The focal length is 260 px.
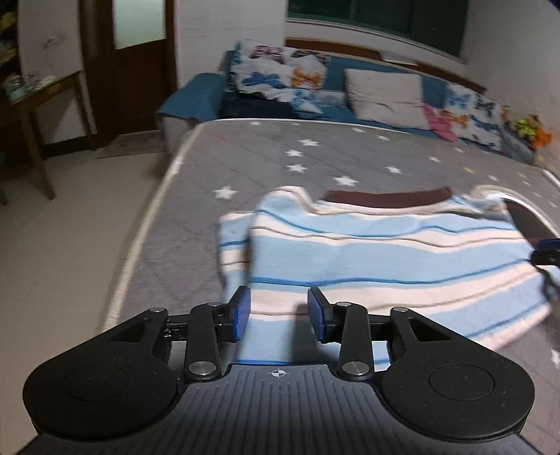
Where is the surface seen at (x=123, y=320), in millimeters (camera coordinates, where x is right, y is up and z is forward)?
(-129, -74, 179)

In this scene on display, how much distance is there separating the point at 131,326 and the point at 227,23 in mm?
1987

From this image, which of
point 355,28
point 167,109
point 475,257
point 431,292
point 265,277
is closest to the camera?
point 265,277

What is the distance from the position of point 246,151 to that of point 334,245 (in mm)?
242

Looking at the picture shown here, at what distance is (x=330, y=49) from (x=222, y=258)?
6.750ft

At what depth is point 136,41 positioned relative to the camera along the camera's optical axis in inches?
59.97

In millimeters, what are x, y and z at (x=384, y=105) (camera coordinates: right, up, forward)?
(700, 832, 1500)

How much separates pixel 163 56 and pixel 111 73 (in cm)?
55.7

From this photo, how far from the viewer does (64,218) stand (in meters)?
1.235

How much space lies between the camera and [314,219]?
24.3 centimetres

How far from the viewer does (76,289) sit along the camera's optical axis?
0.919 m

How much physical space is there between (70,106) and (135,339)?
102.33 inches

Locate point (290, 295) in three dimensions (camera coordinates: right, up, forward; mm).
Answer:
(8, -45, 179)

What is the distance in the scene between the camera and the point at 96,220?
1.237 meters

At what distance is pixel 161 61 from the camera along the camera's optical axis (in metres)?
1.640

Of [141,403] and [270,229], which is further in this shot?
[270,229]

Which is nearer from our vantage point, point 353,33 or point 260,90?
point 260,90

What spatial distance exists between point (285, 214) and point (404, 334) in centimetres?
18.0

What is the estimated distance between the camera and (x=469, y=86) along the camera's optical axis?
1.769 m

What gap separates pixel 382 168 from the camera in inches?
14.91

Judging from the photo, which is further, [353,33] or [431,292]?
[353,33]

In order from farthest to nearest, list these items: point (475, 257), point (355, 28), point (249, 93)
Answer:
point (355, 28)
point (249, 93)
point (475, 257)

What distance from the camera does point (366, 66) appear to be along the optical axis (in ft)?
4.967
